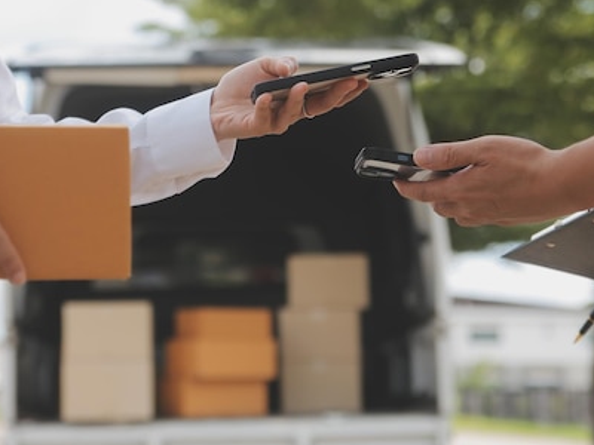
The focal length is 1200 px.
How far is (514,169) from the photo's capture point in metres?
1.79

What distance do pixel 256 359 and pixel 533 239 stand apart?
3.61 m

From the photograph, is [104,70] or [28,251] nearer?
[28,251]

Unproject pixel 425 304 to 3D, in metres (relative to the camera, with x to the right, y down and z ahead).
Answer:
(0.60, 0.39, 5.65)

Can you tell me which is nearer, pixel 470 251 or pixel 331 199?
pixel 331 199

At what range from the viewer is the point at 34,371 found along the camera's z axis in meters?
6.02

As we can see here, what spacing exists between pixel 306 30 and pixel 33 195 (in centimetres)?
927

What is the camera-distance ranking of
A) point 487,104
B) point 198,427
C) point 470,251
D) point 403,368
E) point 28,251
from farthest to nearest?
point 470,251
point 487,104
point 403,368
point 198,427
point 28,251

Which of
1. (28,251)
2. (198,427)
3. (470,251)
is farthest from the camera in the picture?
(470,251)

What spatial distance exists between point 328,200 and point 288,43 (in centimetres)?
142

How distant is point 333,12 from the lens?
32.2 feet

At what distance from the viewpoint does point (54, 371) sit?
6121mm

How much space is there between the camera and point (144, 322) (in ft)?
17.4

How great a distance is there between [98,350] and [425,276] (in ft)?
5.09

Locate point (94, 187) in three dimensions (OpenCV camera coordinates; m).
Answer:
(-0.21, -0.04, 1.24)

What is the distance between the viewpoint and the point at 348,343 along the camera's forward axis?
5765mm

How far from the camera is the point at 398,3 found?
31.2 feet

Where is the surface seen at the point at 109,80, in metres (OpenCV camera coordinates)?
(-0.81, -0.61, 5.11)

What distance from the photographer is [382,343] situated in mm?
6311

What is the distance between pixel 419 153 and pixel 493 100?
7173 millimetres

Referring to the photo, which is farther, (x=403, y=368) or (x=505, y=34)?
(x=505, y=34)

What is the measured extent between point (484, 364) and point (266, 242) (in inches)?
1962

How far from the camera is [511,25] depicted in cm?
927
